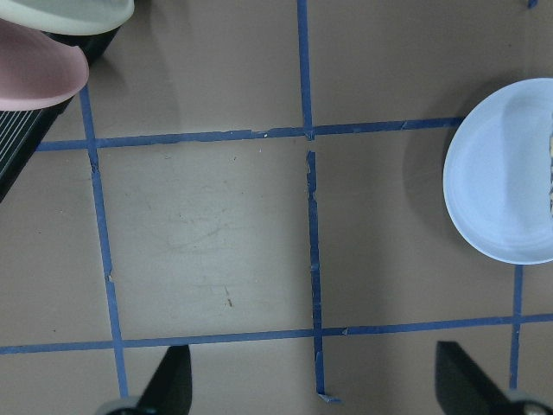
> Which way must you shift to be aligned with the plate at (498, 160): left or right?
right
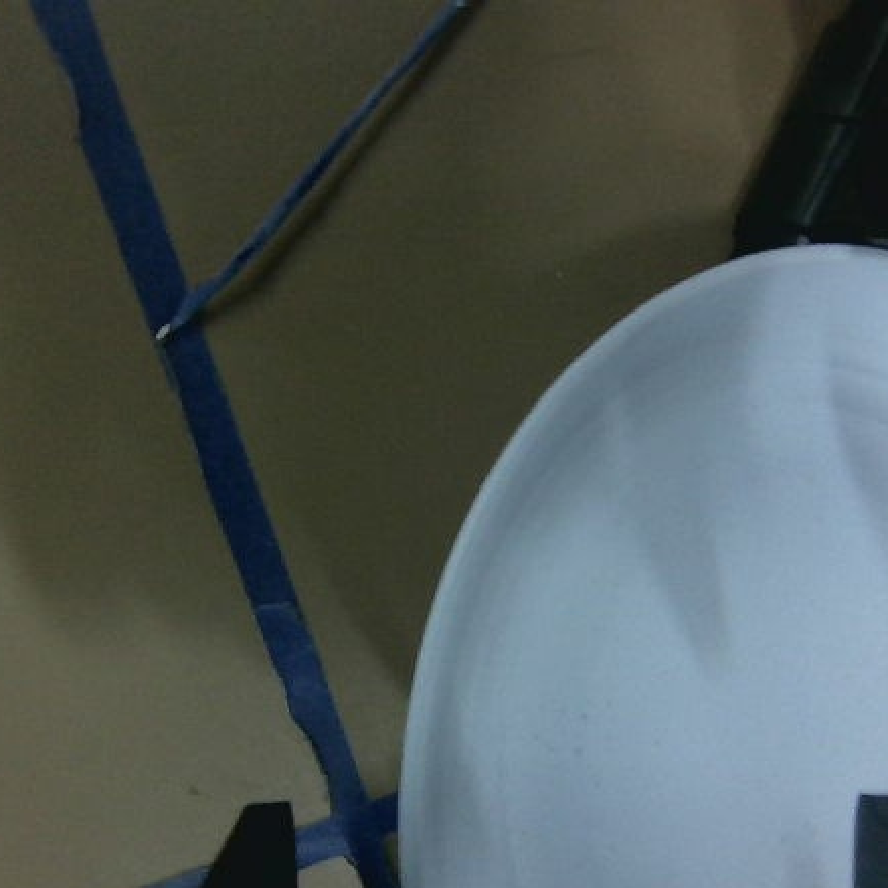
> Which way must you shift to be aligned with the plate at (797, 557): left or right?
right
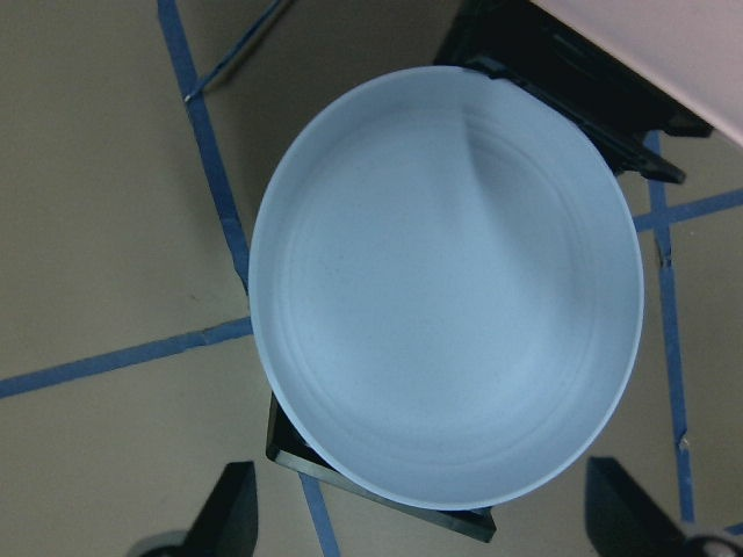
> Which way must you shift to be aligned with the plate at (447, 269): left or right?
right
